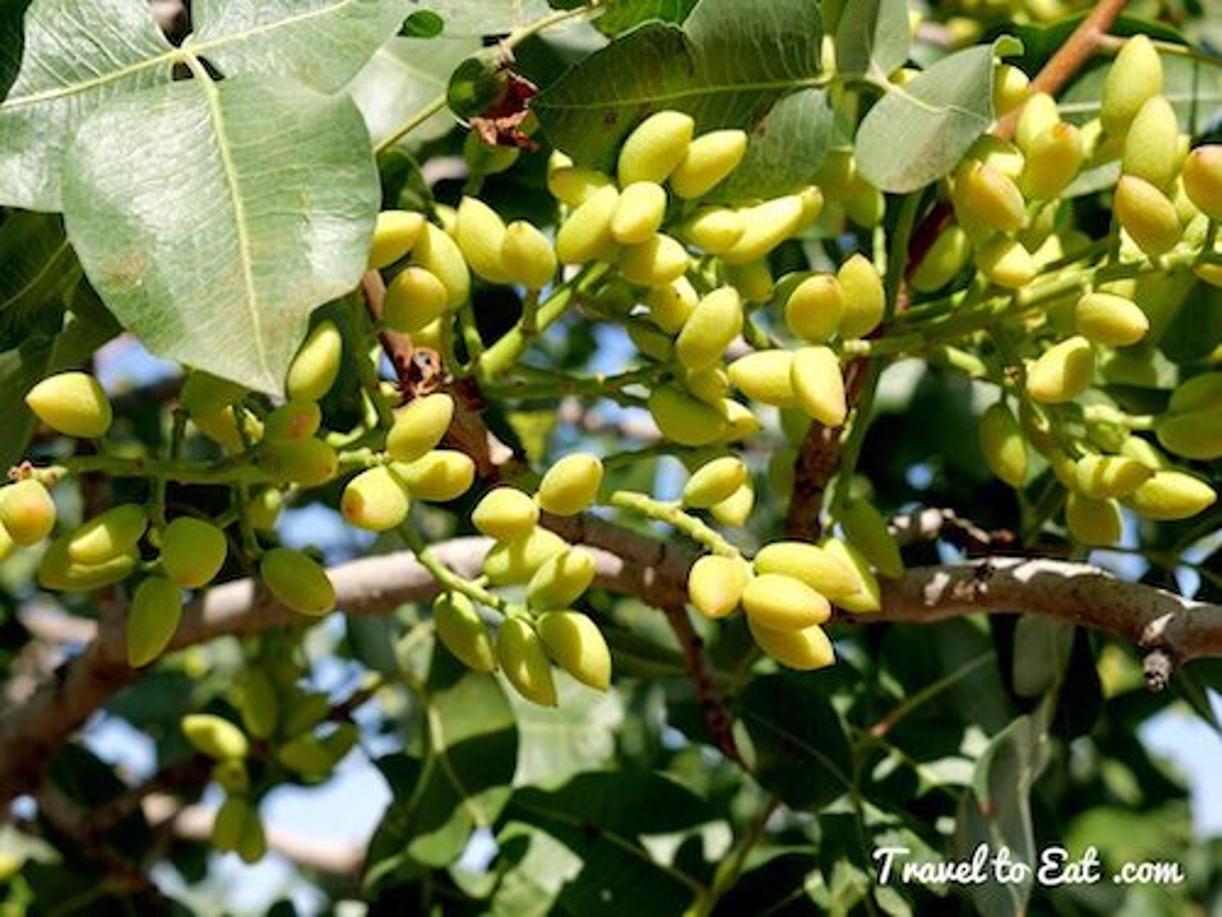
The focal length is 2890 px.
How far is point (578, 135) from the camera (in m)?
0.601
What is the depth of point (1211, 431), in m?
0.616
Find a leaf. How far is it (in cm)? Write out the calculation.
Position in the image: (223, 216)
Opposite edges: (69, 231), (377, 204)
Apparent size = √((377 − 69)² + (231 − 204)²) = 309 px
Actual size ≈ 5.6 cm
Distance from the camera = focal length × actual size / apparent size = 2890 × 5.6 / 309 = 52.4 cm
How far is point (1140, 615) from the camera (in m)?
0.602
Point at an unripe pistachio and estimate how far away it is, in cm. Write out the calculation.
Position in the image: (807, 568)
Opposite edges: (761, 548), (856, 585)
Apparent size = √((856 − 761)² + (585 − 548)²) = 102 px
Actual size ≈ 2.1 cm
Distance from the camera = focal length × actual size / apparent size = 2890 × 2.1 / 102 = 59.5 cm
